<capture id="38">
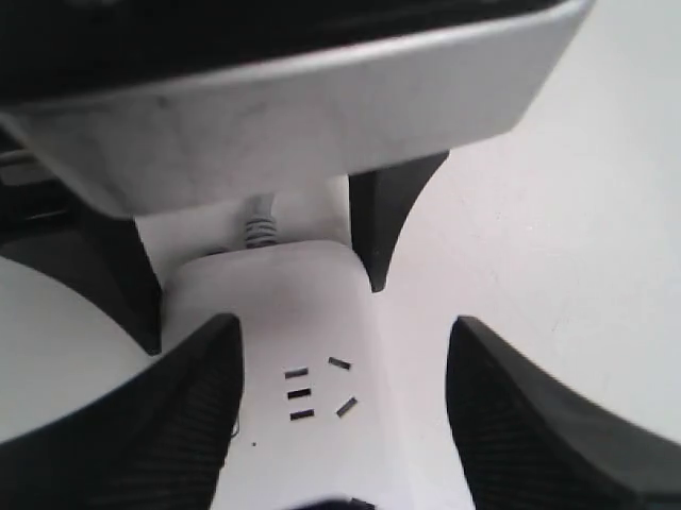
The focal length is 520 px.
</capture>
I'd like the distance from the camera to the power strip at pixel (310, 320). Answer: roughly 0.174m
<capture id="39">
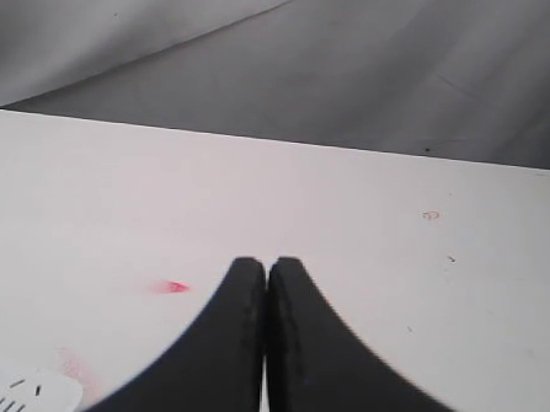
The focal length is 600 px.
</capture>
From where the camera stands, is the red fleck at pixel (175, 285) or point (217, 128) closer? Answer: the red fleck at pixel (175, 285)
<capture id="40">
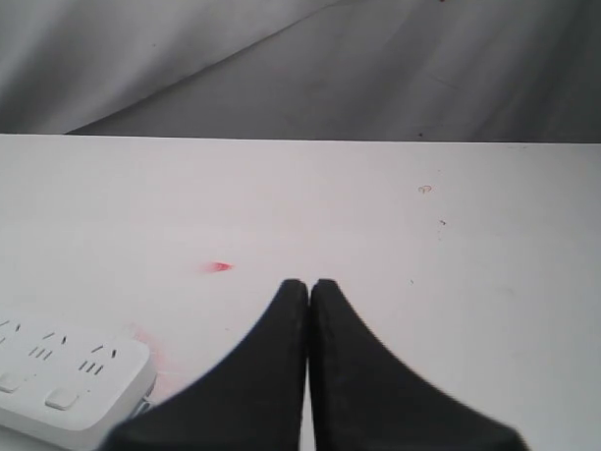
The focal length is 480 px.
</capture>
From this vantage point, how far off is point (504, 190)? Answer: roughly 0.535m
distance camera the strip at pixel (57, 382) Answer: roughly 0.304m
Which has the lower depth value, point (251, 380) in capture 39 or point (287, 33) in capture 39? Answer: point (251, 380) in capture 39
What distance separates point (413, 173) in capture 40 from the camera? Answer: roughly 0.578m
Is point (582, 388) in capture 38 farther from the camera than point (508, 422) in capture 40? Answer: no
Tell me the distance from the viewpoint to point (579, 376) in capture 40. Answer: roughly 0.328m
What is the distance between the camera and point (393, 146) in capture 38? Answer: roughly 0.069m
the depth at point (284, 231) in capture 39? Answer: roughly 0.528m
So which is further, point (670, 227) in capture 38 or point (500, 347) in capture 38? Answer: point (670, 227) in capture 38
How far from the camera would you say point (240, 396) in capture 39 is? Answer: roughly 0.069m
